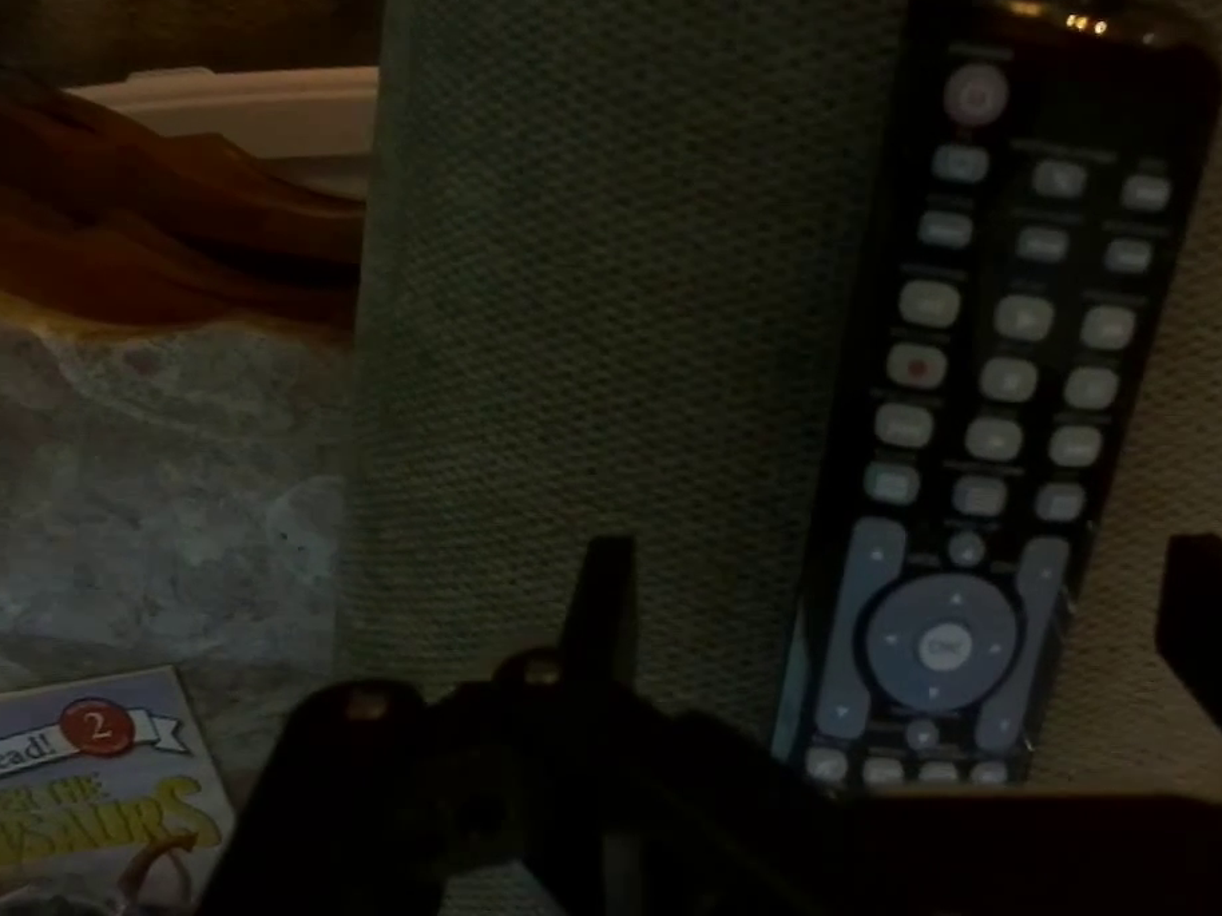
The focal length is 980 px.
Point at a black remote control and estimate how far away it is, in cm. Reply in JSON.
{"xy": [1056, 84], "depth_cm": 13.8}
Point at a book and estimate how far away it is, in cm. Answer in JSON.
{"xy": [47, 807], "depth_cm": 37.7}
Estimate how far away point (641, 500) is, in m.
0.191
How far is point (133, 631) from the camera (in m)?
0.355
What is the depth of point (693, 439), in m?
0.185
